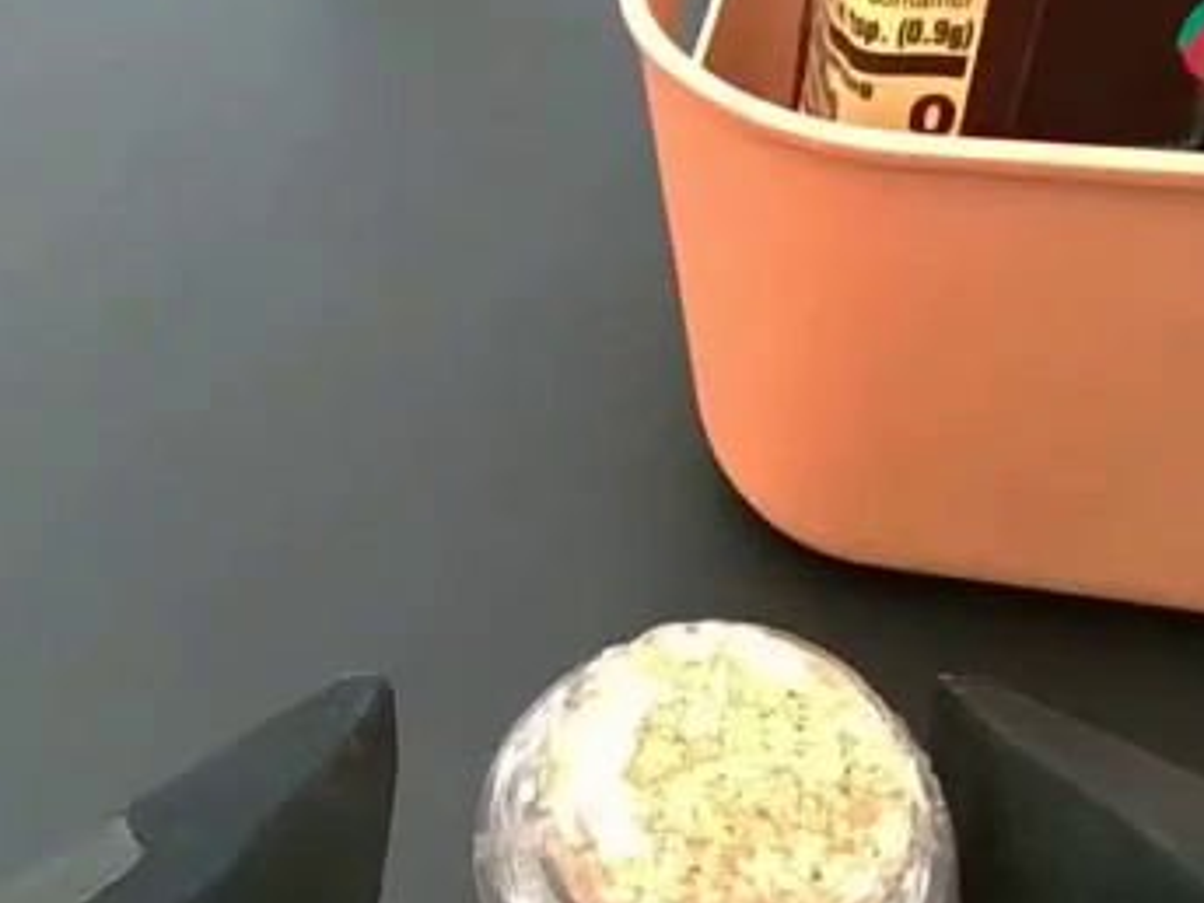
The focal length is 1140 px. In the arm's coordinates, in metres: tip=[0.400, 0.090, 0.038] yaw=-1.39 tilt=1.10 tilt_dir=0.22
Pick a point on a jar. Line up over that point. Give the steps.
Jar: pixel (715, 824)
Where the gripper would land: (660, 745)
Offset right in the picture ≈ 0.003 m
Offset up in the picture ≈ -0.018 m
Picture right, in the arm's axes = (cos(yaw), sin(yaw)) = (cos(-1.39), sin(-1.39)) = (0.180, -0.984)
Picture up, in the arm's axes = (-sin(yaw), cos(yaw)) = (0.984, 0.180)
Move = offset right × picture right + offset up × picture up = 0.003 × (0.180, -0.984) + (-0.018) × (0.984, 0.180) = (-0.017, -0.006) m
New position = tip + move = (0.400, 0.090) + (-0.017, -0.006) = (0.383, 0.084) m
Length of the move = √((-0.017)² + (-0.006)²) = 0.018 m
Lined up before moving (within 0.02 m)? 0.018 < 0.02, so yes
